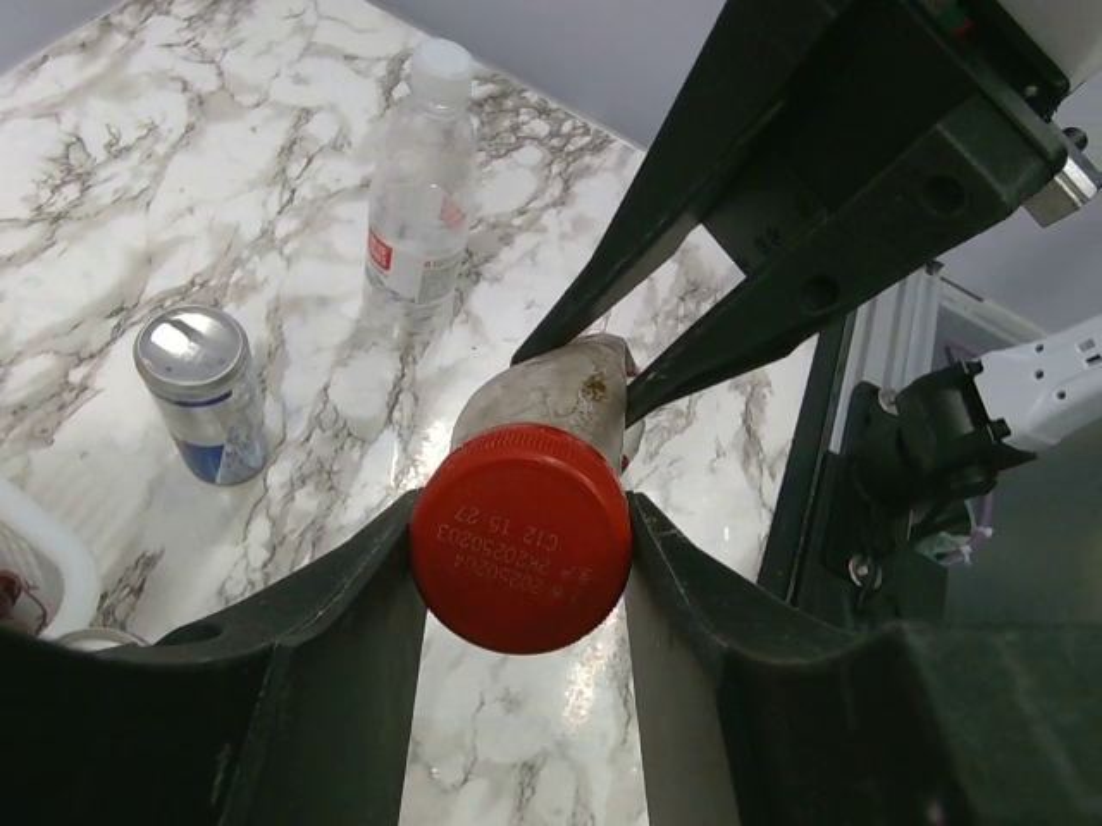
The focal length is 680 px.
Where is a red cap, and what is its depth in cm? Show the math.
Position in the image: (519, 525)
Endpoints: (520, 424), (520, 653)
Apparent size = 653 − 424 = 229 px
Physical size ≈ 4.2 cm
Depth = focal length × physical size ÷ apparent size = 680 × 4.2 ÷ 229 = 12.5 cm
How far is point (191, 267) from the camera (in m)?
0.501
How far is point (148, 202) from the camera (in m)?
0.514
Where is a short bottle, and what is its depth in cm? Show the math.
Position in the image: (422, 184)
Endpoints: (375, 173), (475, 181)
Apparent size = √((475 − 375)² + (181 − 173)²) = 100 px
Physical size ≈ 5.9 cm
Depth = focal length × physical size ÷ apparent size = 680 × 5.9 ÷ 100 = 40.1 cm
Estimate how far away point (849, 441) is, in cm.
60.4
